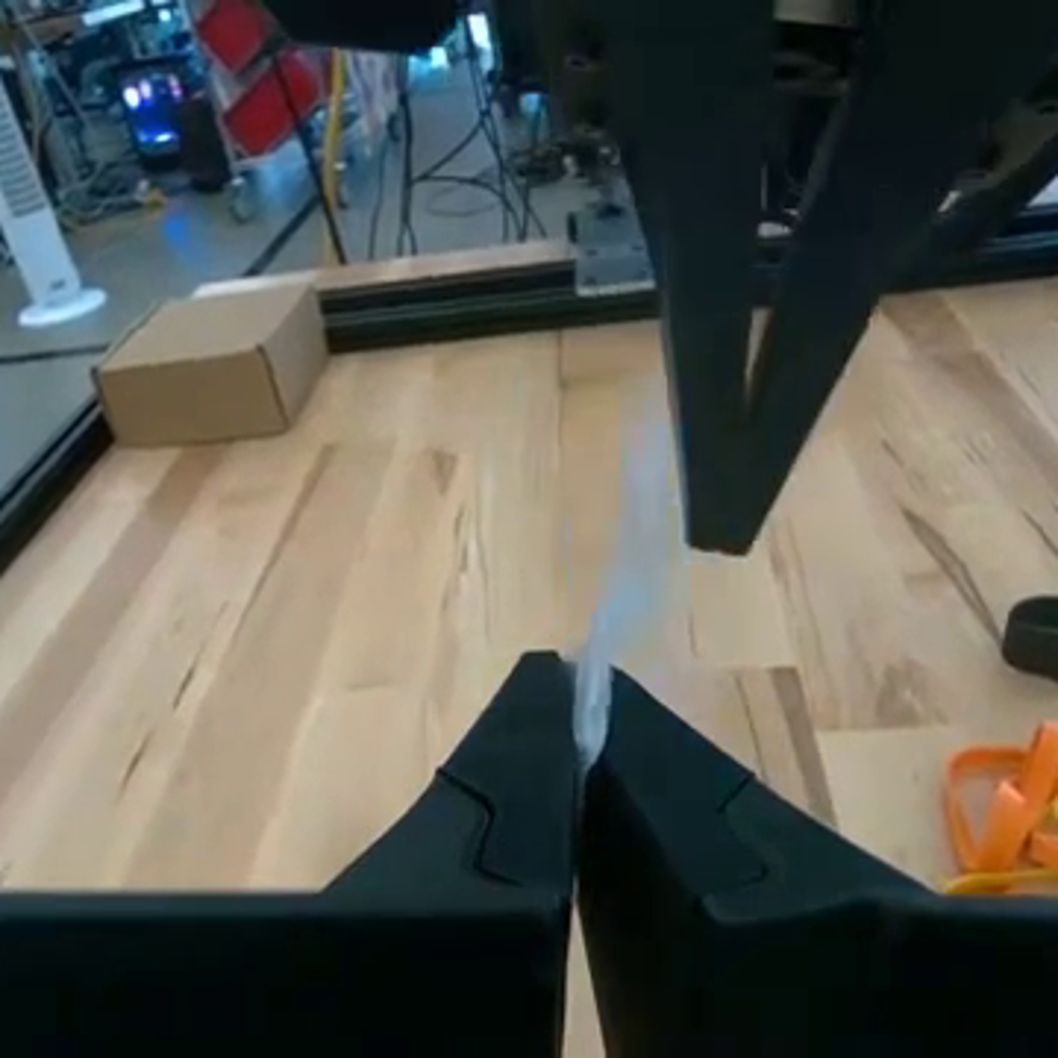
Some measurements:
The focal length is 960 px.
**Question:** How much is the width of the cardboard box (cm)? Round it. Digits only.
**Answer:** 14

